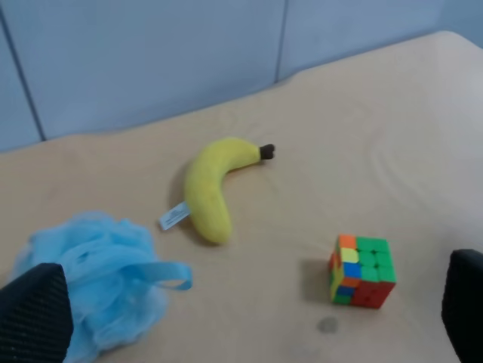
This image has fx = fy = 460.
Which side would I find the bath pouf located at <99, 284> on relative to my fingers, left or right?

left

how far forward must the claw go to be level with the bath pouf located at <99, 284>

238 mm

